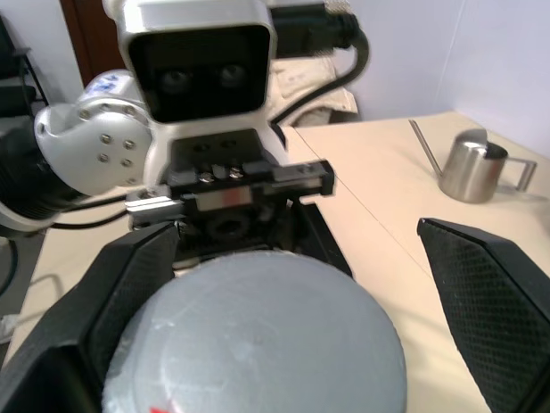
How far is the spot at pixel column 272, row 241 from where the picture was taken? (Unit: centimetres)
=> About 15.1 centimetres
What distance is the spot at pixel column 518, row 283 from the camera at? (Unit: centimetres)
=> About 6.5 centimetres
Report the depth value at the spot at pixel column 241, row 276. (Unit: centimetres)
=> About 6.9 centimetres
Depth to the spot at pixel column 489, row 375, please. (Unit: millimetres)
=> About 70 millimetres
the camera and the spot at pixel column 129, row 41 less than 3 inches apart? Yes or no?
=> No
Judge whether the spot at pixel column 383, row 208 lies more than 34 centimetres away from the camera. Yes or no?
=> Yes
